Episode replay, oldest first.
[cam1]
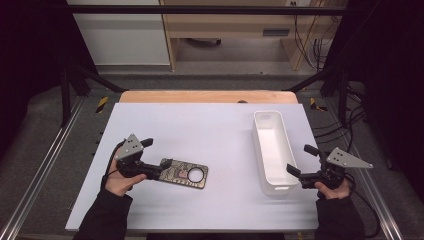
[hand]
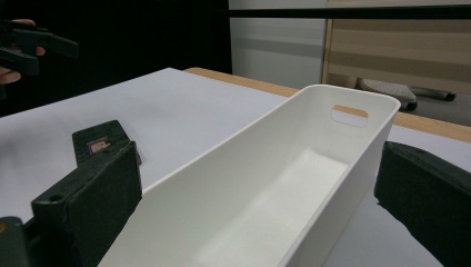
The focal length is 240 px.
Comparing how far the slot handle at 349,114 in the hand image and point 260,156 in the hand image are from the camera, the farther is the slot handle at 349,114 in the hand image.
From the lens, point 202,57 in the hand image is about 155.0 cm away.
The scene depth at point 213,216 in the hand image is 21.4 cm.
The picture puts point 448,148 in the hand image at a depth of 31.5 cm.
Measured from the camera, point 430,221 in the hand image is 6.5 cm away.
